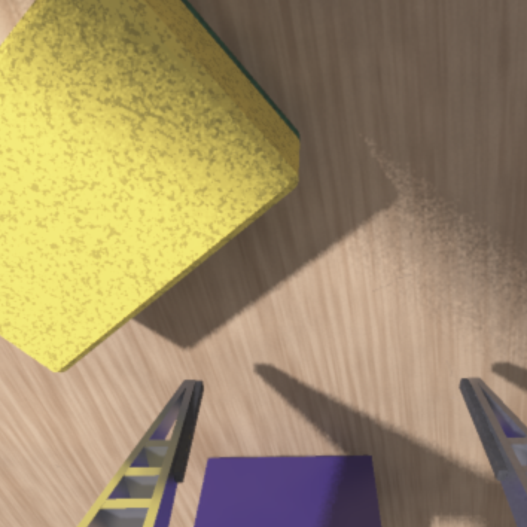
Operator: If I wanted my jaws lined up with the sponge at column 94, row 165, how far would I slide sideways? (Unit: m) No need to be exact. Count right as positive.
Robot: -0.05
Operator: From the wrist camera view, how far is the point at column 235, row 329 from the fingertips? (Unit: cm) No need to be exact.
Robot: 4
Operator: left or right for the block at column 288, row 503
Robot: left
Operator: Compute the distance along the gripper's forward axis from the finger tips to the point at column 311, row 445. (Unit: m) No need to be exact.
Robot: 0.02
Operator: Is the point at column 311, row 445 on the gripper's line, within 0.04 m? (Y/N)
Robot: N
